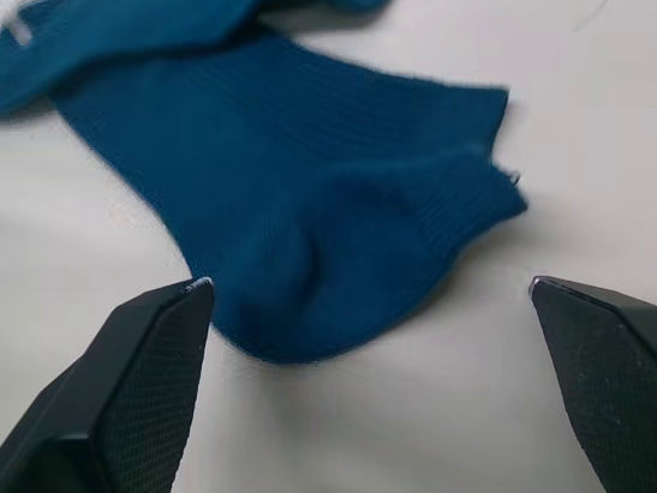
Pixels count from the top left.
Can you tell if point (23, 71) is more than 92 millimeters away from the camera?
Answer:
Yes
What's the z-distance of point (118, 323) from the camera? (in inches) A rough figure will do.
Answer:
Depth: 3 inches.
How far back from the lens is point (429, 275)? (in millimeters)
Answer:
Approximately 104 millimeters.
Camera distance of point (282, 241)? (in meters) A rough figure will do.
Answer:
0.12 meters, roughly.
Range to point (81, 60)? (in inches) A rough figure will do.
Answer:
8 inches, roughly.
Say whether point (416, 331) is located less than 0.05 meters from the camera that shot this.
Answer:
No
